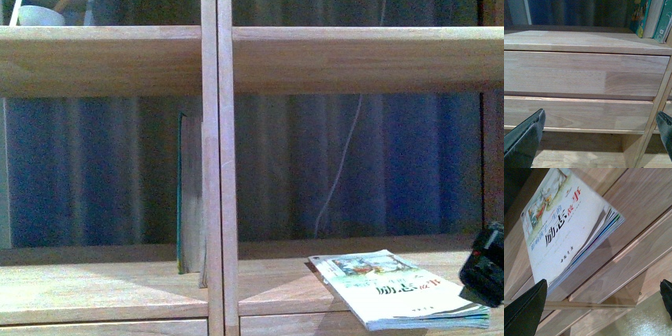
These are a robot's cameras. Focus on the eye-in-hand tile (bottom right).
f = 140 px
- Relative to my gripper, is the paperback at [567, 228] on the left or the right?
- Left
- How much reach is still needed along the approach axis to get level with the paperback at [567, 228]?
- About 8.7 centimetres
